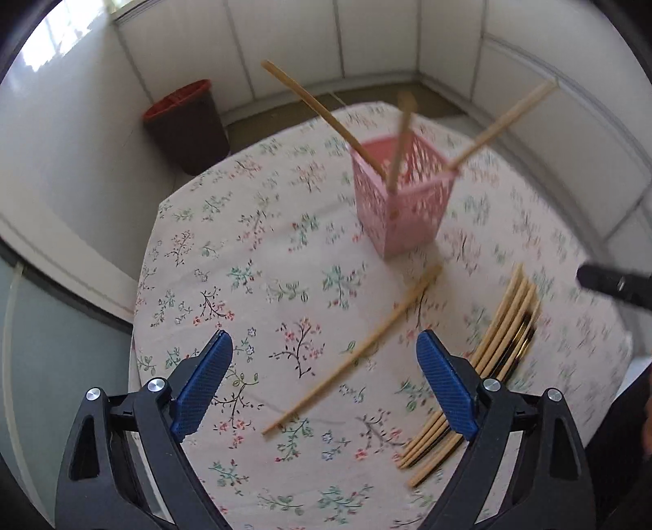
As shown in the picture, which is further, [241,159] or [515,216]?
[241,159]

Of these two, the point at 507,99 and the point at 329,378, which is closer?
the point at 329,378

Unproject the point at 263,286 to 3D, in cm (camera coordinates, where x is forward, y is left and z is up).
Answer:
(26.1, 6.7, -2.1)

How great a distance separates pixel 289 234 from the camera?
0.953 feet

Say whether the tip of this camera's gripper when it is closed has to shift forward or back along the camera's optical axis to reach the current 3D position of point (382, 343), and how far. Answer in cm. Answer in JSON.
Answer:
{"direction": "forward", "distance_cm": 8.9}

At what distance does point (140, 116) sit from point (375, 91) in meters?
1.00

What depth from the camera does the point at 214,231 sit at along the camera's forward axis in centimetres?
30.7

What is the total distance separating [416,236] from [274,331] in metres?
0.17

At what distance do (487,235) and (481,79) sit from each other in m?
0.85

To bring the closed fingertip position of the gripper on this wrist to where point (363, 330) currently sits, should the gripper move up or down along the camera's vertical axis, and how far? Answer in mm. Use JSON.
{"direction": "down", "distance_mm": 24}

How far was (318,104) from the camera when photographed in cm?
17.5

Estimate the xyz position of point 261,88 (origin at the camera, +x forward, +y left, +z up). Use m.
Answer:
(0.832, 0.270, 0.745)

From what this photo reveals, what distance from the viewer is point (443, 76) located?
0.79 meters

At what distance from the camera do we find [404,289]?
0.792 ft

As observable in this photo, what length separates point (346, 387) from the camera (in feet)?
0.67

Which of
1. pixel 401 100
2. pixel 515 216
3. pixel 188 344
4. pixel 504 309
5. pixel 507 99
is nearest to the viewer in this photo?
pixel 504 309

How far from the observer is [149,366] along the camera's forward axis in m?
0.23

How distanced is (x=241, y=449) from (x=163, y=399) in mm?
177

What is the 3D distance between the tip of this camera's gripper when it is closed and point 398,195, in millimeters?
110

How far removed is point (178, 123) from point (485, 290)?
860 mm

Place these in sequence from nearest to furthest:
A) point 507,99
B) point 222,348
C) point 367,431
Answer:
point 222,348
point 367,431
point 507,99

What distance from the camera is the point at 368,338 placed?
223 mm

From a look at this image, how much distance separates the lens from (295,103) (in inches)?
37.15

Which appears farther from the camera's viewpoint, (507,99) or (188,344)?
(507,99)

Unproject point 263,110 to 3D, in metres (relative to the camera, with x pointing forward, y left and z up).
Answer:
(0.936, 0.278, 0.693)

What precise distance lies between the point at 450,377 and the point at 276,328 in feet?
0.61

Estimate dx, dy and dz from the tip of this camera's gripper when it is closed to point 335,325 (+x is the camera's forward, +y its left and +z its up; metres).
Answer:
(0.103, -0.009, -0.020)
